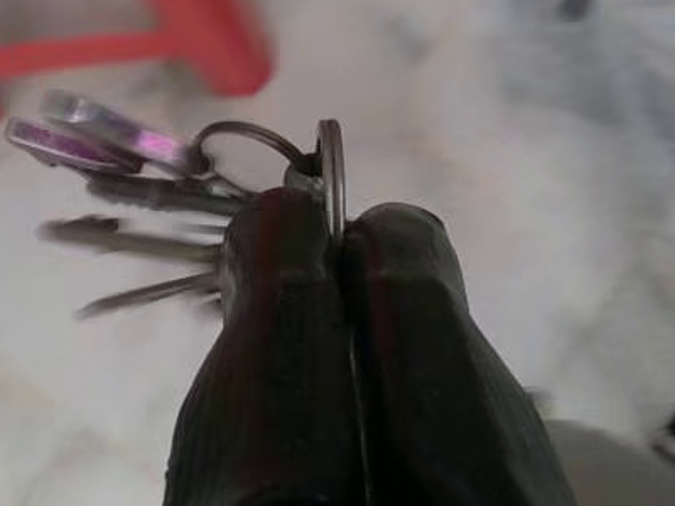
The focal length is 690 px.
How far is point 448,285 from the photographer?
0.08 metres

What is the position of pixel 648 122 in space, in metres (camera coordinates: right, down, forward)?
(0.302, -0.128, 0.686)

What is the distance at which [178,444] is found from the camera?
0.07m

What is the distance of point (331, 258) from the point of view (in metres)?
0.09

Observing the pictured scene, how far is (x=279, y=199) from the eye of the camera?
9.4 centimetres

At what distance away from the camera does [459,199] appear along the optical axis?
2.216ft

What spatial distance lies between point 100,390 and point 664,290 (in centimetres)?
54.9

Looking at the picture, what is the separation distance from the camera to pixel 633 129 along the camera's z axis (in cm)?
68.4

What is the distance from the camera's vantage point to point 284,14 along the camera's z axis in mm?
724

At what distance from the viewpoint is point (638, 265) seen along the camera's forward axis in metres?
0.67

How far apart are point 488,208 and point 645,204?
147 mm

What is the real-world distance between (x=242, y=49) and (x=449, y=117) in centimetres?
21.6

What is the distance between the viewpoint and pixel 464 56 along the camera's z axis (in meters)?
0.70

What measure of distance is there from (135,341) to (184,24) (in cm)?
31.8

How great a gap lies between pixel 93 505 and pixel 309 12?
0.55 metres

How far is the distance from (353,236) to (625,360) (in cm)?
63.9

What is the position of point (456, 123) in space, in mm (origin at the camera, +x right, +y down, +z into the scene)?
(116, -128, 683)

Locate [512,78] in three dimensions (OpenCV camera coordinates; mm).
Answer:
(172, -174, 689)
